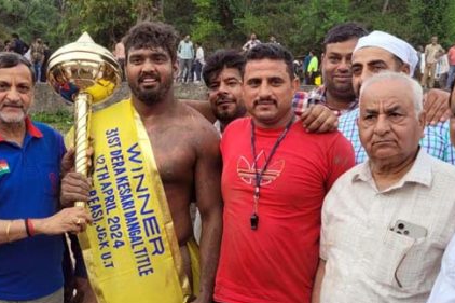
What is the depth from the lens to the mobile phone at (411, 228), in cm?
260.4
